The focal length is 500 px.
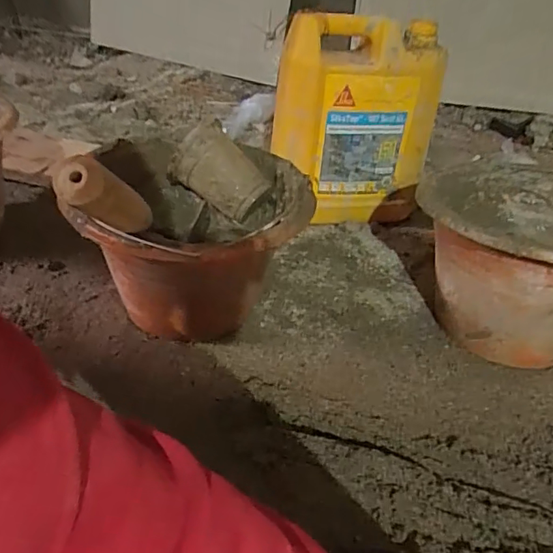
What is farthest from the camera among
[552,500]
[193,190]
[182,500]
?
[193,190]

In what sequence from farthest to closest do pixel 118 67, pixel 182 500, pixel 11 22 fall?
pixel 11 22 → pixel 118 67 → pixel 182 500

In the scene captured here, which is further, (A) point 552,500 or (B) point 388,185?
(B) point 388,185

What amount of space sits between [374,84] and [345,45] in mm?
89

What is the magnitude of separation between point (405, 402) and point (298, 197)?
23.8 cm

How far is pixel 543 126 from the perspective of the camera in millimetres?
1174

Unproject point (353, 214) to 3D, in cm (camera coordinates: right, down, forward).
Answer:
(11.8, -9.5, 75.3)

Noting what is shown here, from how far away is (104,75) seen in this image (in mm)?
1427

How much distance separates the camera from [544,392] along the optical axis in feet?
1.693

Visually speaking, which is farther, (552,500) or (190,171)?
(190,171)

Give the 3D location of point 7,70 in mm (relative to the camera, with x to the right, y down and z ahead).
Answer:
(-746, -571, 1374)

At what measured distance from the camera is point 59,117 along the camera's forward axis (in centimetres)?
109.6

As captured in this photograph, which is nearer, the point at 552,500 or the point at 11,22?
the point at 552,500

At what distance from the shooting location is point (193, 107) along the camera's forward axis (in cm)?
123.2

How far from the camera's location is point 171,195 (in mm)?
609

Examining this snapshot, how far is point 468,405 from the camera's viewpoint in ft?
1.660

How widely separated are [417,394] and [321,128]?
362mm

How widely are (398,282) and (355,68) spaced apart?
0.928 feet

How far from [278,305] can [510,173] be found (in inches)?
13.06

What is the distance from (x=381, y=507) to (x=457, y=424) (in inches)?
4.99

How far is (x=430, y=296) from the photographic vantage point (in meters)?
0.660

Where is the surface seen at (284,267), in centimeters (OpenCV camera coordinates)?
(1.1, -1.2, 65.9)

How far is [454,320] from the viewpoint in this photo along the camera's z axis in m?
0.558
